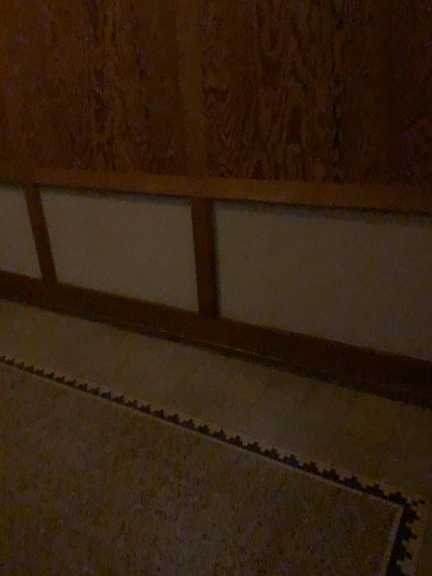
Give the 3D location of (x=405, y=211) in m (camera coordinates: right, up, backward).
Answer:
(0.76, 0.28, -1.93)

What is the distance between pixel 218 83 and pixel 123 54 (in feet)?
1.78

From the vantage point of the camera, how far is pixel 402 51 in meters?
1.72

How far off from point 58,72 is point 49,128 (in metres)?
0.33

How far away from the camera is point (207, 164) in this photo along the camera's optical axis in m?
2.33

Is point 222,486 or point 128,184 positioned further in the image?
point 128,184

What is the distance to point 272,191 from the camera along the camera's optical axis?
2199mm

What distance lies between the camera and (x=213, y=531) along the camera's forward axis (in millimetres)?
1621

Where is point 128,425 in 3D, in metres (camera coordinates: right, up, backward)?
(-0.39, -0.64, -2.14)

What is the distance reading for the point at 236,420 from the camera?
83.8 inches

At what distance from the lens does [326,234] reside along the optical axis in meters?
2.17

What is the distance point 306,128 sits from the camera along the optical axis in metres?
2.00

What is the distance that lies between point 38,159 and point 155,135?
94 centimetres

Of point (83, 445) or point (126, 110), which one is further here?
point (126, 110)

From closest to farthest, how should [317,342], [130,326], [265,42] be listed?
[265,42] < [317,342] < [130,326]

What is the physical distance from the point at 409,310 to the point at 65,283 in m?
2.19

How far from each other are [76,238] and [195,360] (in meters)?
1.13

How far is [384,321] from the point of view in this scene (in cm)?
216

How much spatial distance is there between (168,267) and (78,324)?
0.79m

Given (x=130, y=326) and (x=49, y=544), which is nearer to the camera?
(x=49, y=544)

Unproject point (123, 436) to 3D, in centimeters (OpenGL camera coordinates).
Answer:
(-39, -67, -207)

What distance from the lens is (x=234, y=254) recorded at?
2.46 metres

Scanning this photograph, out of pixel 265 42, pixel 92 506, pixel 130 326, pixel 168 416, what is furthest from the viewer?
pixel 130 326
